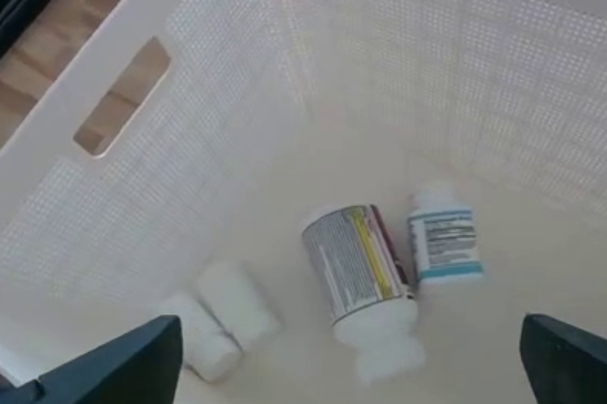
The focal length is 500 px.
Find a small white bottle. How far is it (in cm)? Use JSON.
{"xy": [441, 220], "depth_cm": 39.0}
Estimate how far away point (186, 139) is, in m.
0.353
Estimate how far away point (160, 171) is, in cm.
34.6
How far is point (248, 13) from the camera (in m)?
0.350
